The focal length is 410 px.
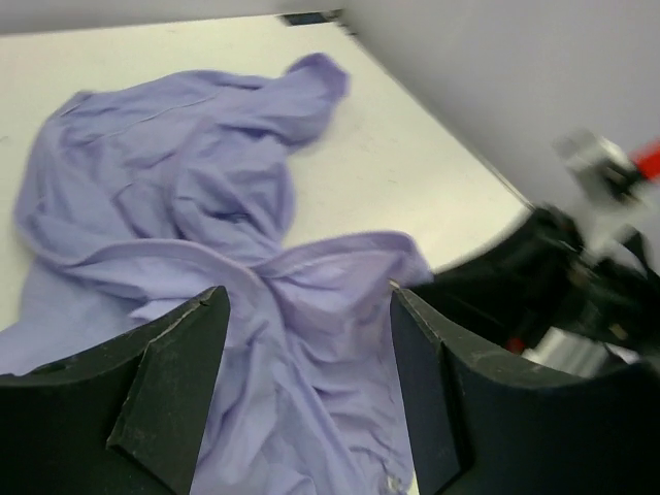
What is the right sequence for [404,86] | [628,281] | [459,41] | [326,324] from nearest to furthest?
[628,281] < [326,324] < [459,41] < [404,86]

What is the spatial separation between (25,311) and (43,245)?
6.5 centimetres

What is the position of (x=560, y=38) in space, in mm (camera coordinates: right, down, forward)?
(345, -308, 580)

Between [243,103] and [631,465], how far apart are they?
0.575 meters

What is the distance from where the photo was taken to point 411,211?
1.827 ft

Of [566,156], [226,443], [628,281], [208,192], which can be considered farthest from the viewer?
[208,192]

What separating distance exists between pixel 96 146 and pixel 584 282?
0.477 m

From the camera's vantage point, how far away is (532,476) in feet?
0.179

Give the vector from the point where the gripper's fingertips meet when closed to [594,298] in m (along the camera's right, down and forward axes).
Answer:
(0.167, 0.011, 0.088)

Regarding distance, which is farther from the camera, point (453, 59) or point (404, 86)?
point (404, 86)

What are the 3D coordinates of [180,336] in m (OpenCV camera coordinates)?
(-0.036, 0.022, 0.103)

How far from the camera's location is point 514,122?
67.3 centimetres

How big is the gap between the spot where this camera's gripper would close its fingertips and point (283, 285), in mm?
227

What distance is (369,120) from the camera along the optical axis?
0.639 meters

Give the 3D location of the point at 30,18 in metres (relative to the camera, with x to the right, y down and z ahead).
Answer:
(-0.364, -0.291, 0.501)

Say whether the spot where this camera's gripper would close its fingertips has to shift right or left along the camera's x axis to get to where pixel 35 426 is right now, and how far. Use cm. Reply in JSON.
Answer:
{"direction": "left", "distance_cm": 3.3}

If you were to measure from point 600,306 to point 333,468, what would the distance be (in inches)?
9.49

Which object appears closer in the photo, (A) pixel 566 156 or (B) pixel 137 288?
(A) pixel 566 156

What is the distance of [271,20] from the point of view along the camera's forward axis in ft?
2.318

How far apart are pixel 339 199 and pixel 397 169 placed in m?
0.125

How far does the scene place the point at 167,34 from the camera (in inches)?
23.30

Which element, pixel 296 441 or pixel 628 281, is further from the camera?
pixel 296 441

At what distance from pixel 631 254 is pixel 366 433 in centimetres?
26.0

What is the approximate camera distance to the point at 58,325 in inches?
13.42

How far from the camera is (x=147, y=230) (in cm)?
41.2

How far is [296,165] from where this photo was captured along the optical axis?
1.751ft

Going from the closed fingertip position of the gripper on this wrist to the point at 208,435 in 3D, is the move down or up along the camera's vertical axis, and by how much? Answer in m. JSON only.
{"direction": "down", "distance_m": 0.118}
